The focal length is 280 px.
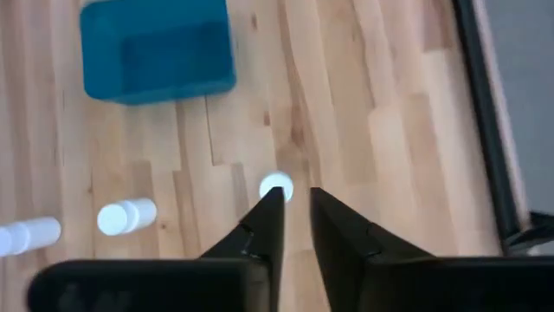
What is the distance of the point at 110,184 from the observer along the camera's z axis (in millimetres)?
397

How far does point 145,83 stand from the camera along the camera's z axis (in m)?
0.41

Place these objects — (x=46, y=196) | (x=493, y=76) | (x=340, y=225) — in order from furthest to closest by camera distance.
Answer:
(x=46, y=196), (x=493, y=76), (x=340, y=225)

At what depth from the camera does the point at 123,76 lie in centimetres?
40.7

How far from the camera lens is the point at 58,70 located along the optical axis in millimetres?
416

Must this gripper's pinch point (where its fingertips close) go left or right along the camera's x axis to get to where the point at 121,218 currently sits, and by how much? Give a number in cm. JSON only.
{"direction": "left", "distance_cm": 18.8}

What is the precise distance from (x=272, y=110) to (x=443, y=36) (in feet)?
0.85

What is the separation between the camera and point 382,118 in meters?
0.38

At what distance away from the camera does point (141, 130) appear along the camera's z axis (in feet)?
1.32

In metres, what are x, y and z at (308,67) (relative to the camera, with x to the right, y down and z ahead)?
(0.046, -0.122, 0.396)

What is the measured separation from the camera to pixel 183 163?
0.39m

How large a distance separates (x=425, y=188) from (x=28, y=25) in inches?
24.69

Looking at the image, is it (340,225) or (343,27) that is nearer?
(340,225)

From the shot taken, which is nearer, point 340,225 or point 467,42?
point 340,225

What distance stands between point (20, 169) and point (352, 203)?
478mm

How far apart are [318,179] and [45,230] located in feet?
1.22

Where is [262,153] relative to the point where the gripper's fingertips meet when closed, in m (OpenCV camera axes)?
(-0.029, -0.019, 0.280)

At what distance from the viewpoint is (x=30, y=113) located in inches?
16.24

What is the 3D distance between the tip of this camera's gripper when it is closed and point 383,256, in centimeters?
5.2

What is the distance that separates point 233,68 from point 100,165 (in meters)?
0.24

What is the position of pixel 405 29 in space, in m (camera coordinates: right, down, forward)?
(0.182, -0.175, 0.393)

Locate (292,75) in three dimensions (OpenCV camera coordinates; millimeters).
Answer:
(23, -109, 396)

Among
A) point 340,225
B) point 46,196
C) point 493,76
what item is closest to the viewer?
point 340,225

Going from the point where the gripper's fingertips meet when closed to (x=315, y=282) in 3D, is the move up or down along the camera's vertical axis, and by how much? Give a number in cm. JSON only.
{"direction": "down", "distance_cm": 15.2}

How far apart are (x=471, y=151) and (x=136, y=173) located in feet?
1.51

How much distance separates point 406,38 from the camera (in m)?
0.39
